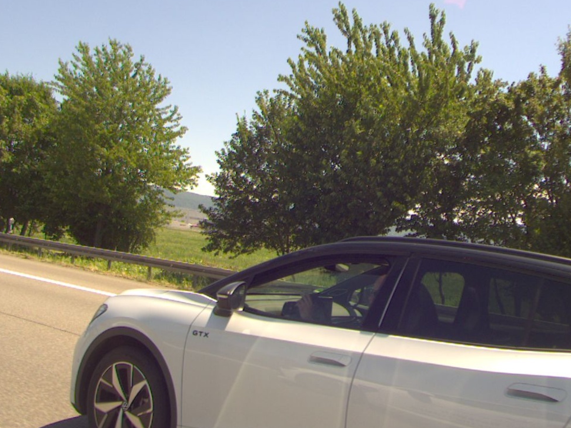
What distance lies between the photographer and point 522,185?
15.9 meters

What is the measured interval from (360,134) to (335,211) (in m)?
2.51

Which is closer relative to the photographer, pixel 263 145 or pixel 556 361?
pixel 556 361

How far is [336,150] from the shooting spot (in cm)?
1924

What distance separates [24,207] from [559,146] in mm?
26017

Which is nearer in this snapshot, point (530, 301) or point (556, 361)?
point (556, 361)

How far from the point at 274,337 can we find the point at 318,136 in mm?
17682

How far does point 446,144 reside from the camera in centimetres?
1761

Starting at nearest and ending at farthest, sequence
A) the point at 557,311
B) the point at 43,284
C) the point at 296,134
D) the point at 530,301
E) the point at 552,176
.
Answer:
the point at 557,311 → the point at 530,301 → the point at 43,284 → the point at 552,176 → the point at 296,134

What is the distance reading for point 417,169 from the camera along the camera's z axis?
1806cm

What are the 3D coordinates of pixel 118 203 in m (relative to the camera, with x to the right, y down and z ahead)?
(-7.77, -0.45, 27.89)

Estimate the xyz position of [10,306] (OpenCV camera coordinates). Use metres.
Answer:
(-4.51, 1.48, 9.81)

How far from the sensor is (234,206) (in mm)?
22547

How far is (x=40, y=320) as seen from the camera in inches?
347

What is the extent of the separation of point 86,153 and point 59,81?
3232 millimetres

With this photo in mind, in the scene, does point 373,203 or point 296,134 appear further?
point 296,134

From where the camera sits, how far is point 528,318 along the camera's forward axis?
249 cm

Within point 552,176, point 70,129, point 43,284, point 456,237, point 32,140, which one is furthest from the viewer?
point 32,140

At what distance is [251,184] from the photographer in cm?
2330

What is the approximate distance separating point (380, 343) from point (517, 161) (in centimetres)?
1486

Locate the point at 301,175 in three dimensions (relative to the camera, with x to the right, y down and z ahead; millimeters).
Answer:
(633, -1330, 21224)

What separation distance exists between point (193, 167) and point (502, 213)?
17361mm

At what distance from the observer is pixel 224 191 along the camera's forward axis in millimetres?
23548
